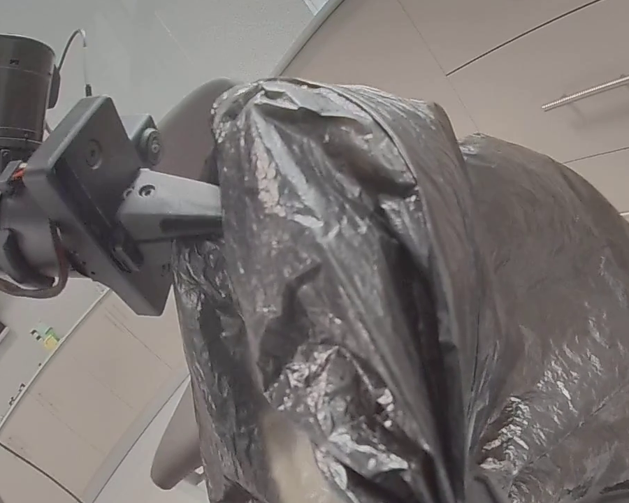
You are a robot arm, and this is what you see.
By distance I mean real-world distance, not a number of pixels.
Between the spot at pixel <261, 7> and the spot at pixel <168, 391>, the distance is 83.5 inches.
The vector from the spot at pixel <156, 480> to the spot at pixel <414, 89> has a length of 28.9 inches.
Of the spot at pixel <168, 391> and the spot at pixel <186, 134>, the one with the larger depth is the spot at pixel <168, 391>.
With the spot at pixel <156, 480> set to zero depth, the spot at pixel <261, 7> sits at 37.6 inches.
In the comparison between the spot at pixel <121, 186> and the spot at pixel <189, 125>, the closer to the camera is the spot at pixel <121, 186>.
